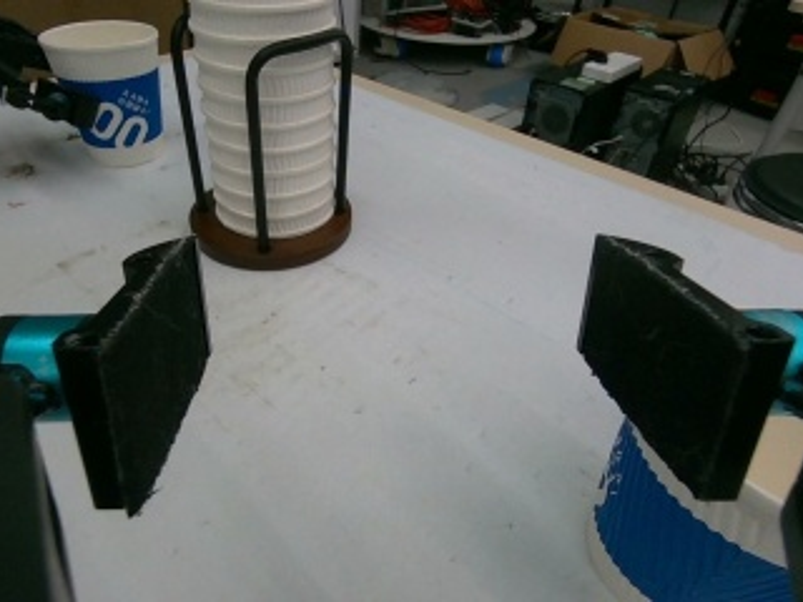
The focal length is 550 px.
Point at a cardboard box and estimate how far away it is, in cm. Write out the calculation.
Position in the image: (678, 43)
Endpoints: (560, 32), (727, 52)
Size in pixels = √((727 - 560)² + (52 - 32)²) = 168 px
Physical size ≈ 66.7 cm
Distance from the camera = focal length × physical size / size in pixels = 550 × 66.7 / 168 = 218.4 cm
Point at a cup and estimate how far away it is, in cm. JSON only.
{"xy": [101, 53], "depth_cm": 37.3}
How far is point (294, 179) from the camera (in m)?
0.315
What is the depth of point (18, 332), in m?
0.078
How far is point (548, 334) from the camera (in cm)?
29.4
